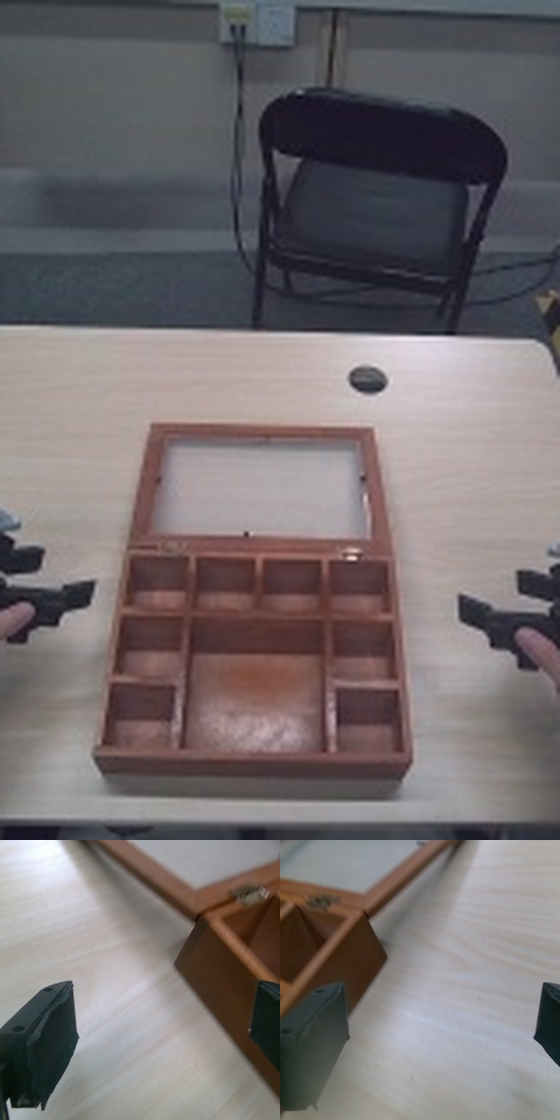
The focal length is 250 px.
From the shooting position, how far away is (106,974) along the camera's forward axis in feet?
0.539

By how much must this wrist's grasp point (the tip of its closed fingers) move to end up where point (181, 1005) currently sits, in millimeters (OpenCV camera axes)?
(18, 9, 51)

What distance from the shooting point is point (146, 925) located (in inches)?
7.60

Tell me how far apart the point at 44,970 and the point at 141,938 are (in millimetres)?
71

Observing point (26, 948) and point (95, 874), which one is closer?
point (26, 948)

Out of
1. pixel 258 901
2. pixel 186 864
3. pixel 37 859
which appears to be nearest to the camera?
pixel 258 901

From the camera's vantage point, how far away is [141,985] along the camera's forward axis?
0.544 feet

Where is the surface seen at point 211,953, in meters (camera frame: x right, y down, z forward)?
(0.041, -0.015, 0.144)

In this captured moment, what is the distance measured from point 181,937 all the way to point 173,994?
5.1 centimetres

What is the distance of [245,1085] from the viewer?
14.7cm

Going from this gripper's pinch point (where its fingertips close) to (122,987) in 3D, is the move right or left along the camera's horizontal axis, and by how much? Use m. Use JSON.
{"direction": "left", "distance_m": 0.020}

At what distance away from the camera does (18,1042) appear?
6.2 cm

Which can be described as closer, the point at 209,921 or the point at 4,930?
the point at 209,921

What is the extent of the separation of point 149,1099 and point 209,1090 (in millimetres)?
35

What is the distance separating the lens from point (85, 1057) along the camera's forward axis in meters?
0.136

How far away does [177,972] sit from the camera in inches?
6.96

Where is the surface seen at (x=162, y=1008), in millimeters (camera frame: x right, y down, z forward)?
(14, 18, 161)

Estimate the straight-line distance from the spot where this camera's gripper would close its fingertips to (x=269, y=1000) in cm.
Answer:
4.6

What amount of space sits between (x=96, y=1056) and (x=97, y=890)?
0.130 meters

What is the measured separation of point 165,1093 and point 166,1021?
0.136 feet

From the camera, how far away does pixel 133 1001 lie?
6.25 inches

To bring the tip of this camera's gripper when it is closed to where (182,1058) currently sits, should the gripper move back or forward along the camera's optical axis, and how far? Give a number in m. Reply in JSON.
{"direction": "forward", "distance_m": 0.033}

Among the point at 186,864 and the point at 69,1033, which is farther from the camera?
the point at 186,864

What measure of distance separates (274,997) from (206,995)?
82 mm

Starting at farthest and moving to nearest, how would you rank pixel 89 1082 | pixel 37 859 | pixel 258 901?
pixel 37 859
pixel 258 901
pixel 89 1082

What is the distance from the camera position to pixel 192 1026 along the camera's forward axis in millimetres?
159

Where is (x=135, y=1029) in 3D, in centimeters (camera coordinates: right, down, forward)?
(-0.2, 2.9, 15.0)
